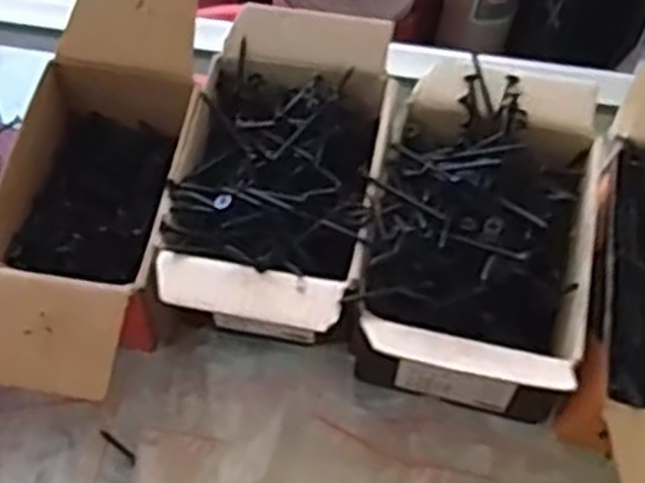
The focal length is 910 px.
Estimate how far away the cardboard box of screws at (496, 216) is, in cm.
42.5
